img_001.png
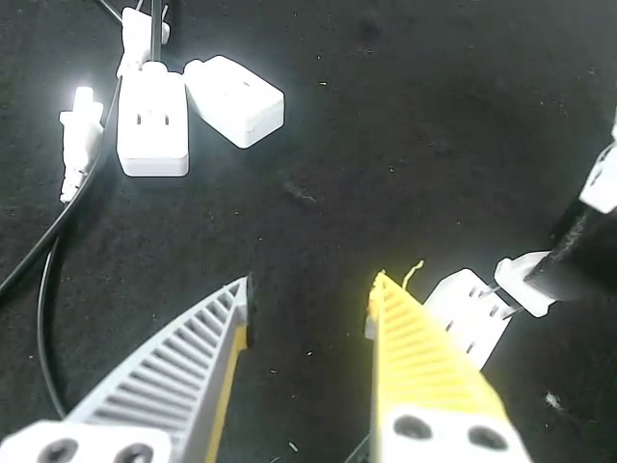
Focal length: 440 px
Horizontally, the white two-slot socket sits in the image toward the left.
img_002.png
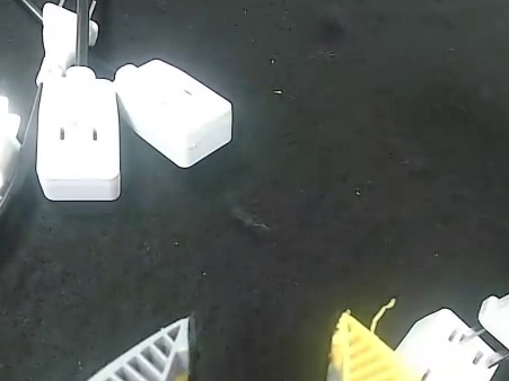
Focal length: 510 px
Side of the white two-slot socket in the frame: left.
